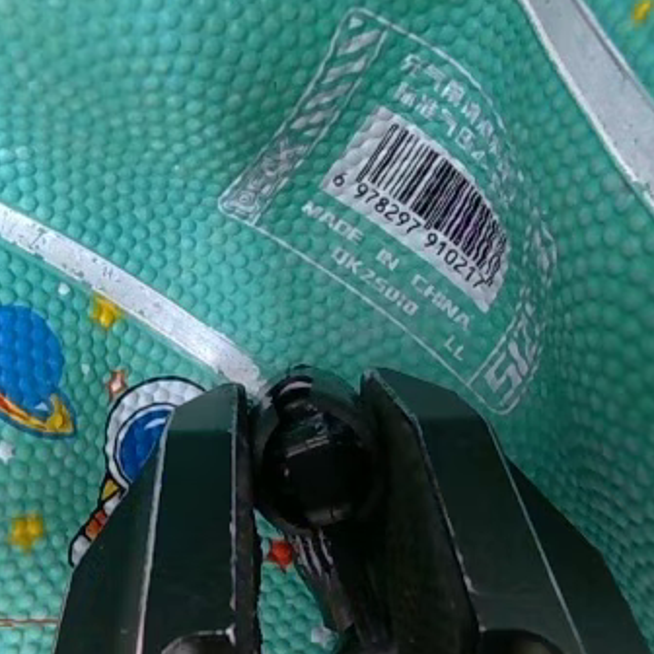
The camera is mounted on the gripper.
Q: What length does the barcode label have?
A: approximately 2.6 cm
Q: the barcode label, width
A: approximately 1.2 cm
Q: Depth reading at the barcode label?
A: approximately 10.2 cm
